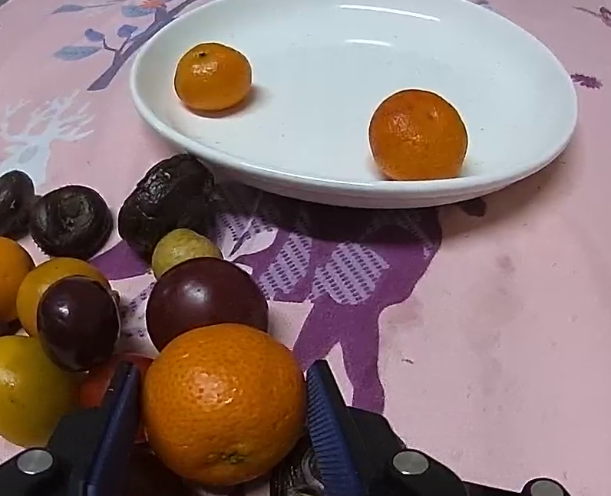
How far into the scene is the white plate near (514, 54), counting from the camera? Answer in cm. 27.3 cm or so.
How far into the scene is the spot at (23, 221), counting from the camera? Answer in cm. 20.0 cm or so.
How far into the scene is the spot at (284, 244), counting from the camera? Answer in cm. 19.5 cm or so.
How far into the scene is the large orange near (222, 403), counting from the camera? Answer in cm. 10.1 cm or so.
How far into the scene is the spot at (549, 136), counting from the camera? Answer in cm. 20.6 cm or so.
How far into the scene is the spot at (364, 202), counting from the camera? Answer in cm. 18.0 cm or so.
